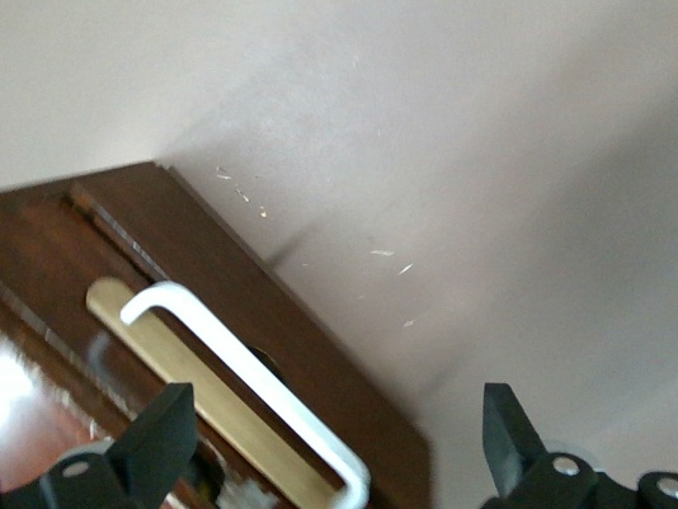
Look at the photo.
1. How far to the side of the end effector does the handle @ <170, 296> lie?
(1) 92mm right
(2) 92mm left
(2) 92mm left
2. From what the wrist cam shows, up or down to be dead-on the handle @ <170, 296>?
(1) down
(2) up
(2) up
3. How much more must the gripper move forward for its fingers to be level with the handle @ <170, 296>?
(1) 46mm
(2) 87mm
(2) 87mm
